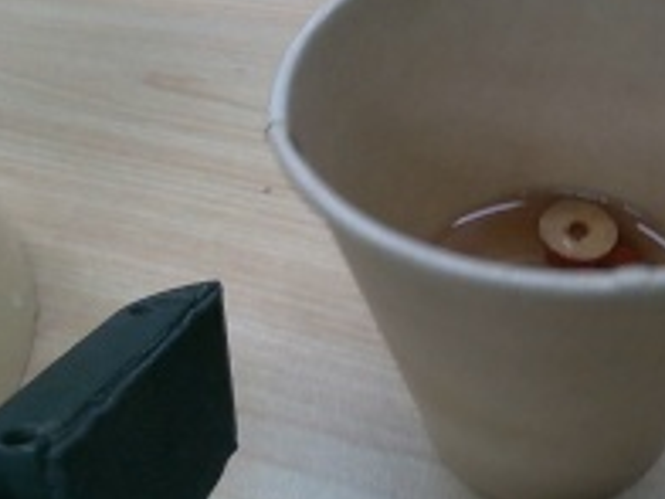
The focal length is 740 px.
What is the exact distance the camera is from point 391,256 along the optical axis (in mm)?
80

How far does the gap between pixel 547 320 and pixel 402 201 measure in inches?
2.74

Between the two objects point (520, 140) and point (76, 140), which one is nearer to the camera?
point (520, 140)

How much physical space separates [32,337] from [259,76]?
0.10 metres

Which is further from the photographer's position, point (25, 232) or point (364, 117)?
point (25, 232)

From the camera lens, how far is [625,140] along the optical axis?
142mm

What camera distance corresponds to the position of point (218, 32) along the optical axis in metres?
0.26

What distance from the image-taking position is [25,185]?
0.739ft

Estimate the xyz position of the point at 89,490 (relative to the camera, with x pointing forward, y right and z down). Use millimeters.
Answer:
(69, -21, 21)

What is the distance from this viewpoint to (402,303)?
9.0 centimetres

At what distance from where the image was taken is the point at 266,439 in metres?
0.16

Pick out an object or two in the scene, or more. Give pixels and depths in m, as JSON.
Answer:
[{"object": "paper cup", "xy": [578, 201], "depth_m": 0.157}]

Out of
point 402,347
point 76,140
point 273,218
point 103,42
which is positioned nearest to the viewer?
point 402,347

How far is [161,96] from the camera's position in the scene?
0.24 meters

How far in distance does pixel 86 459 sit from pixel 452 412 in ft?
0.19

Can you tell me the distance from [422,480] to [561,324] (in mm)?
79

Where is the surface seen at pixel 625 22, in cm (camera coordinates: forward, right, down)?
(12.6, 5.2, -4.1)

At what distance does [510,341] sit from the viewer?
8.2 cm
